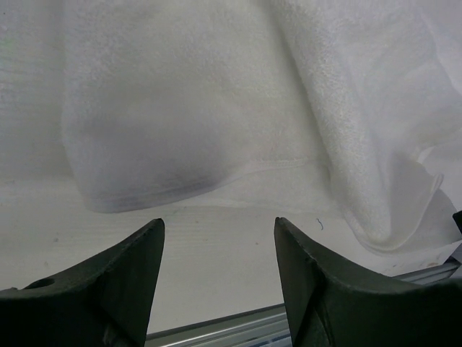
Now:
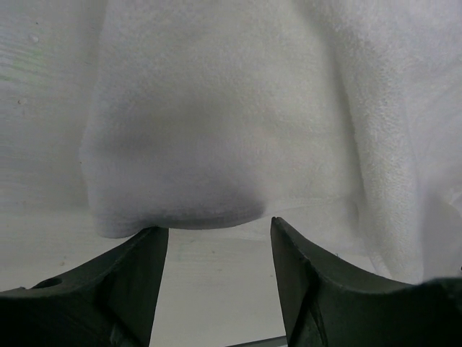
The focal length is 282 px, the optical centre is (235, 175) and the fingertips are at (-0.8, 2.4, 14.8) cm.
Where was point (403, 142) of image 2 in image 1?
[348, 97]
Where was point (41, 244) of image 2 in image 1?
[34, 221]
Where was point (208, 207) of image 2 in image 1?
[184, 176]
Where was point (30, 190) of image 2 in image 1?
[18, 170]
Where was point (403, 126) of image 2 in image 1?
[346, 82]
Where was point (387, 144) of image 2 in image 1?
[333, 100]
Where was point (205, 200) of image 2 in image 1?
[180, 169]
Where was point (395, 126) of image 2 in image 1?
[338, 83]
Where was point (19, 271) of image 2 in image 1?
[16, 249]
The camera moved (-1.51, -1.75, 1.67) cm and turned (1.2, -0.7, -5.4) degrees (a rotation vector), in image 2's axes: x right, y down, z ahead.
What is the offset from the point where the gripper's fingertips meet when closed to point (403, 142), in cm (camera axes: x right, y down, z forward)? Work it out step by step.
In image 1: (348, 97)
Lens distortion: small
Without the rotation = (348, 97) rotated by (-1.2, 0.7, 5.4) degrees = (358, 114)
Parallax in x = 358 − 403 = -45 px
Pixels from centre = 358 − 235 = 123 px
Depth = (focal length × move right − pixels from centre × move ahead) ÷ parallax = (282 × (-1.51) − 123 × 1.67) ÷ (-45) = (-425.82 − 205.41) ÷ (-45) = -631.23 ÷ (-45) = 14.0 cm
Right of the camera = (x − centre x) × depth ÷ focal length = (403 − 235) × 14.0 ÷ 282 = 8.3 cm
Down from the camera = (y − centre y) × depth ÷ focal length = (142 − 175) × 14.0 ÷ 282 = -1.6 cm
From the fingertips = (right, down, depth) − fingertips = (8.3, -1.6, 14.0) − (-0.8, 2.4, 14.8) = (9.1, -4.0, -0.8) cm
Between the fingers? no
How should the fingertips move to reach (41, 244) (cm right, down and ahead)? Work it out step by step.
In image 1: (34, 221)
Lens distortion: small
Without the rotation = (34, 221) rotated by (-1.2, 0.7, 5.4) degrees = (35, 208)
Parallax in y = 208 − 244 = -36 px
Pixels from centre = 208 − 175 = 33 px
Depth = (focal length × move down − pixels from centre × move ahead) ÷ parallax = (282 × (-1.75) − 33 × 1.67) ÷ (-36) = (-493.5 − 55.11) ÷ (-36) = -548.61 ÷ (-36) = 15.2 cm
Right of the camera ≈ -10.6 cm
Down from the camera ≈ 3.8 cm
From the fingertips = (right, down, depth) − fingertips = (-10.6, 3.8, 15.2) − (-0.8, 2.4, 14.8) = (-9.8, 1.4, 0.4) cm
Between the fingers? no
